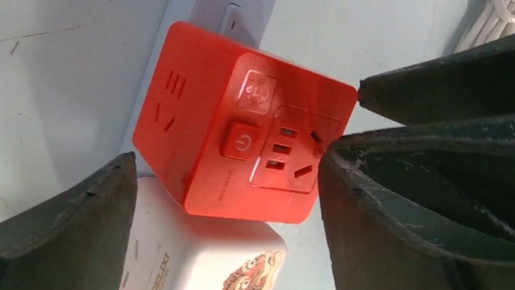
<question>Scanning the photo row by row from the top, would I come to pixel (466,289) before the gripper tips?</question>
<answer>no</answer>
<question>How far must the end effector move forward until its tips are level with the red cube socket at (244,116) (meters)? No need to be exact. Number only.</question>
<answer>0.01</answer>
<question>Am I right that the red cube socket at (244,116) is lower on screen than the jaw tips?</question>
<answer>no</answer>
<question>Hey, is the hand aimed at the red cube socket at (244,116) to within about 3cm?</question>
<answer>yes</answer>
